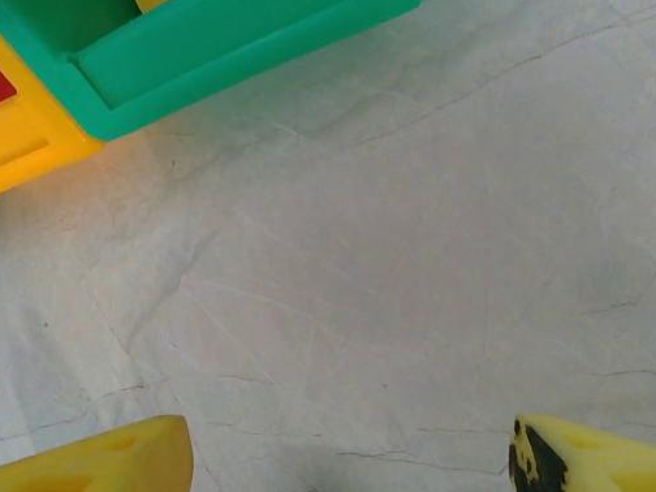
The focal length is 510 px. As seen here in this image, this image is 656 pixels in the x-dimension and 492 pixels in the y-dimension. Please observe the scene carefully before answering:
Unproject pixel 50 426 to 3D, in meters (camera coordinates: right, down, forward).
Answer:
(-0.122, 0.079, 0.226)

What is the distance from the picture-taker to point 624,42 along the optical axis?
0.431ft

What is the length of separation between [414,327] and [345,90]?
81 mm

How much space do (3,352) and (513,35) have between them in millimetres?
258

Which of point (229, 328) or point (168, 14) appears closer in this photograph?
point (168, 14)

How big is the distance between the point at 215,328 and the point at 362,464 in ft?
0.232

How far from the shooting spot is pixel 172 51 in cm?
15.4

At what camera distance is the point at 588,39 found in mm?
136

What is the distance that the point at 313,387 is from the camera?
6.51 inches

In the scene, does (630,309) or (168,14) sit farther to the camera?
(168,14)

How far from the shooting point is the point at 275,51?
14.7cm

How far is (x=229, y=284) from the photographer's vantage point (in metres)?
0.186

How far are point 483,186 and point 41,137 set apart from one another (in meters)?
0.155

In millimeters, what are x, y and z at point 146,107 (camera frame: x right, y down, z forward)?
(-58, -45, 166)

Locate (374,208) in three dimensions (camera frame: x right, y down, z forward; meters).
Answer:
(0.015, -0.012, 0.161)

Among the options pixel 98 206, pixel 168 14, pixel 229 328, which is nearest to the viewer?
pixel 168 14

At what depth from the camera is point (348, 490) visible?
0.156 m

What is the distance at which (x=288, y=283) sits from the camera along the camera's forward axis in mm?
174

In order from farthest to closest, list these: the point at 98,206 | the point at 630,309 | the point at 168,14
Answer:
1. the point at 98,206
2. the point at 168,14
3. the point at 630,309

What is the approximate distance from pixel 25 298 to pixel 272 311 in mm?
141

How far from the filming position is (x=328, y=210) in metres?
0.169

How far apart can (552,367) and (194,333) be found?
12.4 cm
